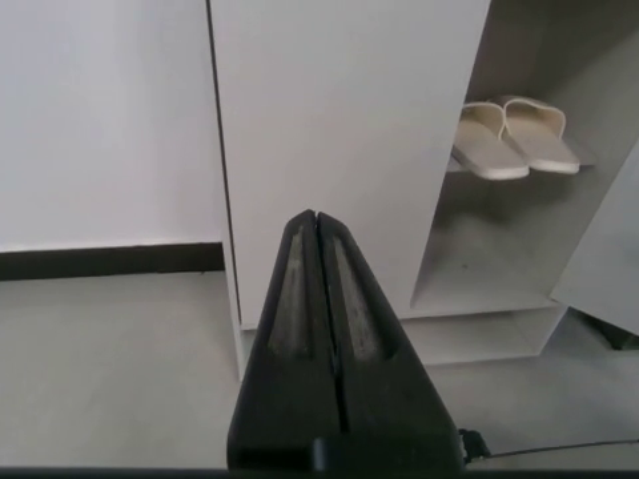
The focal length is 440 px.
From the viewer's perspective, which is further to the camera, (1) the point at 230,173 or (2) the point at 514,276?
(2) the point at 514,276

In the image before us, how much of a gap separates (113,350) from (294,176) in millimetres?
419

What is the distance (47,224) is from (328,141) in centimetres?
53.4

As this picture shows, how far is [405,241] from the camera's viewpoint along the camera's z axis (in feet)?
1.640

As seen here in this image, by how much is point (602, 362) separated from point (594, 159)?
341 millimetres

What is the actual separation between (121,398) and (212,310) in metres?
0.191

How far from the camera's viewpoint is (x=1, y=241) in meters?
0.683

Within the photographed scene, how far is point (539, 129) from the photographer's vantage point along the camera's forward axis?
0.552 m

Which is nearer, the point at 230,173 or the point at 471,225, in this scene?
the point at 230,173

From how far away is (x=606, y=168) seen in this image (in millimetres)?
510

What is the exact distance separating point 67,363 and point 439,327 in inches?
22.10

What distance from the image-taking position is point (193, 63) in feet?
1.881

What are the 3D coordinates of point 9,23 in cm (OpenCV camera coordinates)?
(-38.5, -27.0, 50.8)

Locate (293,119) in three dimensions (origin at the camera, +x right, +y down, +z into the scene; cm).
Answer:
(-2.4, -10.8, 39.3)

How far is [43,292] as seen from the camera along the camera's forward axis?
705 mm

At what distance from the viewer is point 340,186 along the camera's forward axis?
443 mm

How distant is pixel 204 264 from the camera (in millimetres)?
768

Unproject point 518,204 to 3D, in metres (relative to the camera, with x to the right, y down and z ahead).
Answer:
(0.297, -0.053, 0.681)

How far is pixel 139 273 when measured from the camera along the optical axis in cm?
75.3

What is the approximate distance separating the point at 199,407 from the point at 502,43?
25.54 inches
